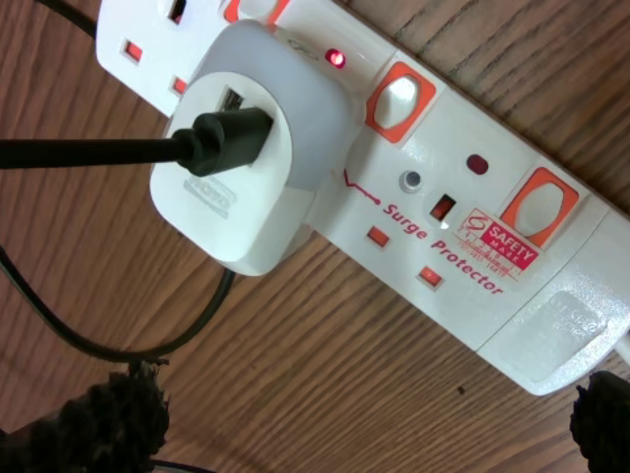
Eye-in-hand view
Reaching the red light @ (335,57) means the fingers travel one inch left, three inches up and three inches forward.
